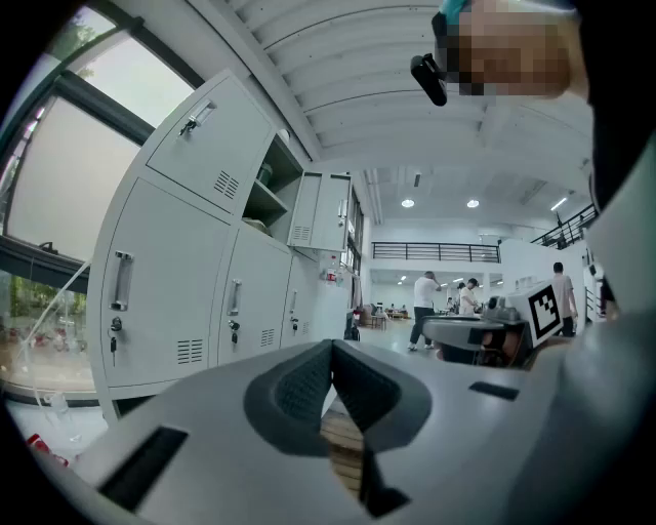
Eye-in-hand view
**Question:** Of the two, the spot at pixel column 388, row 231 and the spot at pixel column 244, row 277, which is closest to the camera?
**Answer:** The spot at pixel column 244, row 277 is nearer.

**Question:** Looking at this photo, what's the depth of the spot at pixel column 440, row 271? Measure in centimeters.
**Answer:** I'd estimate 453.3 centimetres.

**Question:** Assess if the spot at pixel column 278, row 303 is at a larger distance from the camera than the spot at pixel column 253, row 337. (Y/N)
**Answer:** Y

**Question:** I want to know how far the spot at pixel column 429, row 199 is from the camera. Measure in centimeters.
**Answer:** The camera is 447.3 centimetres from the spot at pixel column 429, row 199.

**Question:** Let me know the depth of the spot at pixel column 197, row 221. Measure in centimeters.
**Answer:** Roughly 30.3 centimetres.

